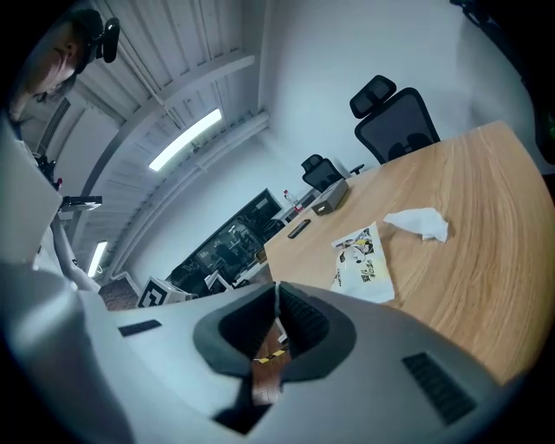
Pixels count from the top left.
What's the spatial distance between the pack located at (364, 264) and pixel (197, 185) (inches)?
134 in
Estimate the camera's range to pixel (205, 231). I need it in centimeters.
288 cm
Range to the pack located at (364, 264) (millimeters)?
190 mm
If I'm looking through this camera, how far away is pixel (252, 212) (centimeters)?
308 cm
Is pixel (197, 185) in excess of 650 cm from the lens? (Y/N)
N
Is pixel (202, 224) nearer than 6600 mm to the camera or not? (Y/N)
Y
